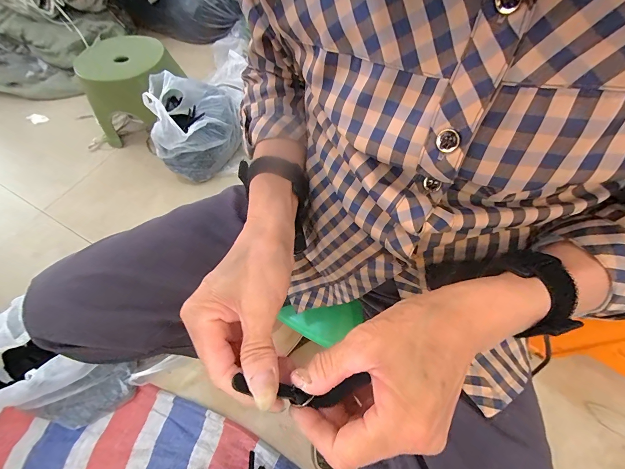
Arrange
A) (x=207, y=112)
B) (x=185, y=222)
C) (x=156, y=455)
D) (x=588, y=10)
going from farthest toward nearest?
(x=207, y=112) → (x=156, y=455) → (x=185, y=222) → (x=588, y=10)

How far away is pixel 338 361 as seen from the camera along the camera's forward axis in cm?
17.0

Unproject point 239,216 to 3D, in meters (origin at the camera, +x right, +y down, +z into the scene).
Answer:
(-0.092, -0.023, 0.371)

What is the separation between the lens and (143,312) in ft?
1.04

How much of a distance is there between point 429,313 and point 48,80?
1.56 m

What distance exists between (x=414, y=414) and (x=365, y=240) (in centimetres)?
14.9

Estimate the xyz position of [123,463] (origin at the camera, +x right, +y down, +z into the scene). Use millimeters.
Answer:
(-357, 434, 548)

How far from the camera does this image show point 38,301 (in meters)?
0.29

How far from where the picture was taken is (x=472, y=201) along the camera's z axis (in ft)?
0.73

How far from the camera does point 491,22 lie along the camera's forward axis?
0.466 ft

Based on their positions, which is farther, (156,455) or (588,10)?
(156,455)

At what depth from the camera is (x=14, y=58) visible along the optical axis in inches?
43.28

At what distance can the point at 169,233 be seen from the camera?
13.61 inches

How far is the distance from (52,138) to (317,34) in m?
1.29

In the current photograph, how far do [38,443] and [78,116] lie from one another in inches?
41.87

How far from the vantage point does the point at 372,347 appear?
16.6 cm

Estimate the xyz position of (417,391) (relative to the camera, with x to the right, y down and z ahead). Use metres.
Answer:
(0.054, 0.080, 0.147)

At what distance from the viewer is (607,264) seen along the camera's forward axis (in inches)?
7.42

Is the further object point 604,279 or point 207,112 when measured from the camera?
point 207,112

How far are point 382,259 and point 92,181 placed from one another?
1.05 metres

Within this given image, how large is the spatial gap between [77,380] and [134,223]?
17.67 inches

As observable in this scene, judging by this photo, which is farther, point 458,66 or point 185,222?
point 185,222

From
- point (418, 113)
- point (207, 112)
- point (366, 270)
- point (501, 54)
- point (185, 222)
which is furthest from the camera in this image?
point (207, 112)
